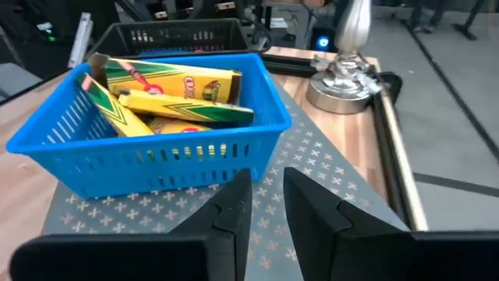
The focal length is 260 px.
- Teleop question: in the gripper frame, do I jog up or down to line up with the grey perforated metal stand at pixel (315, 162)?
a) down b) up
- a
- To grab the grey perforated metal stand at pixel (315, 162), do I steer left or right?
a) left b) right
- b
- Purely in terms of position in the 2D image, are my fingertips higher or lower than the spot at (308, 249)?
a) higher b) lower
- a
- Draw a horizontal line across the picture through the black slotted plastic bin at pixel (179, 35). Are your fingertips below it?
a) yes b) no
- a
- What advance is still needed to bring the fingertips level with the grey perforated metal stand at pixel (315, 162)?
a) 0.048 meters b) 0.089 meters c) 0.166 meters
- b
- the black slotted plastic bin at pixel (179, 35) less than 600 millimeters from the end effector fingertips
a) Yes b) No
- a
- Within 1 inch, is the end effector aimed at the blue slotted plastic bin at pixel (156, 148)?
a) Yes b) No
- b
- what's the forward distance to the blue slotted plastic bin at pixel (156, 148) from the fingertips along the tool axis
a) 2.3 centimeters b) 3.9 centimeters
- b
